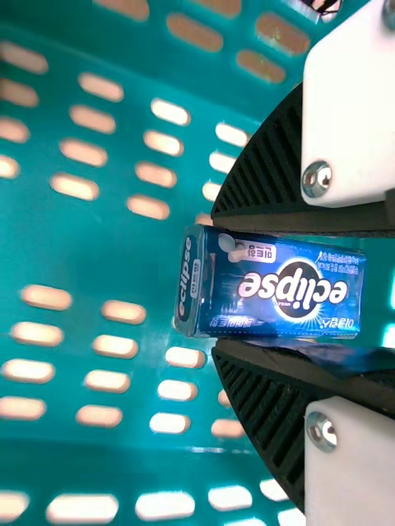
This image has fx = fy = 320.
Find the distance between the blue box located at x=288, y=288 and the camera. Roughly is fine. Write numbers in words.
twelve centimetres
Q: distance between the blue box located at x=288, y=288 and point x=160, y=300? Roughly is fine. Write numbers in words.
seven centimetres
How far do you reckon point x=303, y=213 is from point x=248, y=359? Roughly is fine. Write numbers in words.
five centimetres
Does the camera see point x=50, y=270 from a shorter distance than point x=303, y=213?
no
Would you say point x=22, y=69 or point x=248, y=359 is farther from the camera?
point x=22, y=69
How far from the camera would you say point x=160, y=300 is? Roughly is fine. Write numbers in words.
seventeen centimetres
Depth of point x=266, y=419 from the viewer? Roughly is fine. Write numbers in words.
nine centimetres
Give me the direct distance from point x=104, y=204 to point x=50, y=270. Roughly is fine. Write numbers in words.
four centimetres
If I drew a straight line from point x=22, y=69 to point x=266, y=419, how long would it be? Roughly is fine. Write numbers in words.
eighteen centimetres
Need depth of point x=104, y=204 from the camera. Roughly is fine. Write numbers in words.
sixteen centimetres
